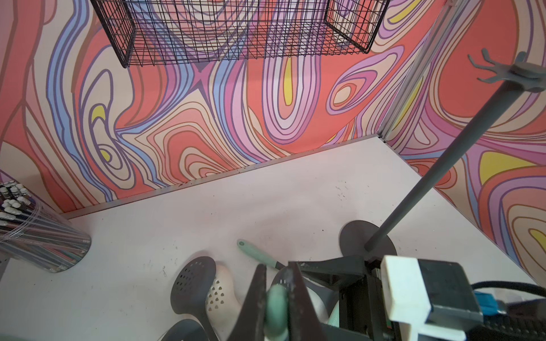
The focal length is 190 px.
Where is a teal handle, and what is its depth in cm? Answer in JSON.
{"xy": [247, 247], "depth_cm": 45.7}
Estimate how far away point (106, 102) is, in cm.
39.3
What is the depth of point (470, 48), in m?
0.523
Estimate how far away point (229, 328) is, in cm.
33.4
